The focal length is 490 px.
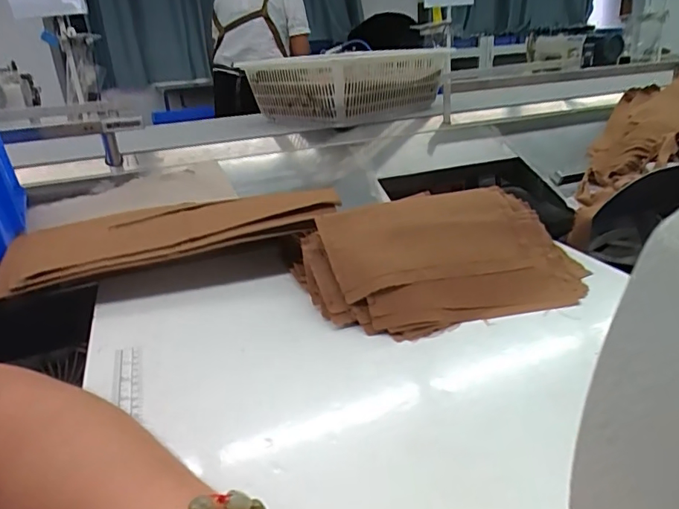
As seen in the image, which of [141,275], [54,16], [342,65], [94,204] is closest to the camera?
[141,275]

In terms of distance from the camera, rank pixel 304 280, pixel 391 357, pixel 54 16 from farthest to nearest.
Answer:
1. pixel 54 16
2. pixel 304 280
3. pixel 391 357

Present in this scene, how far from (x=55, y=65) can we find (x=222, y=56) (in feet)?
2.301

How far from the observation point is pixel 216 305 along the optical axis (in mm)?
523

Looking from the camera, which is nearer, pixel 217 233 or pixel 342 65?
pixel 217 233

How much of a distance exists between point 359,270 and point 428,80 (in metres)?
0.885

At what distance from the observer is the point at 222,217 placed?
0.573 m

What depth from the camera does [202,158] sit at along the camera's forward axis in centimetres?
95.1

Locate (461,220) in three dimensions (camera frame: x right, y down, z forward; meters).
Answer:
(0.127, -0.035, 0.517)

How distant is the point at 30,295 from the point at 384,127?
76.1 centimetres

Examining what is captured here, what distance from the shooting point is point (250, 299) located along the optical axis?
0.524m

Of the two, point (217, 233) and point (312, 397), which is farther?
point (217, 233)

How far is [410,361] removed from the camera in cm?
43.5

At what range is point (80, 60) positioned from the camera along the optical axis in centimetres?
157.1

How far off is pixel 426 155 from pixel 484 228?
0.552m

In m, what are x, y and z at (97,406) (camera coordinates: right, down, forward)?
(-0.140, 0.088, 0.286)

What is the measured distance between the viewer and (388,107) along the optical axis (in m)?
1.149

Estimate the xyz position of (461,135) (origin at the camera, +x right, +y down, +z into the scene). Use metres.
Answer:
(0.272, -0.267, 1.103)

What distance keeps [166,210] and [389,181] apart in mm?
490

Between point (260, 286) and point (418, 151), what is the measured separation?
60.3 centimetres

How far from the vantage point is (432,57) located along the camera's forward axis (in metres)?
1.201

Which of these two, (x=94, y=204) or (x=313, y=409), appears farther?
(x=94, y=204)

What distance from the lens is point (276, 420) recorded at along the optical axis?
18.63 inches
